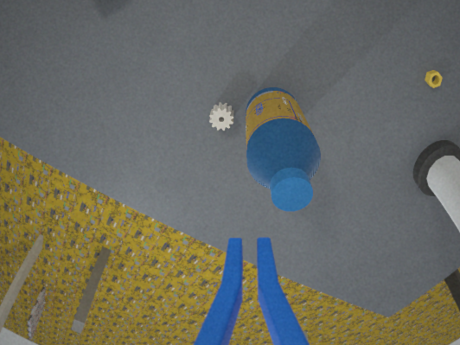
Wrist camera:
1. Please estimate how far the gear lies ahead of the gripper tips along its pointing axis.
225 millimeters
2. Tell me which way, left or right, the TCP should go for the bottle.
right
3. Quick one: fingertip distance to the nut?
339 millimeters
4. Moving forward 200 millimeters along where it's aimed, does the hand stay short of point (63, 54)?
yes
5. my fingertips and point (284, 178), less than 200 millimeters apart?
yes
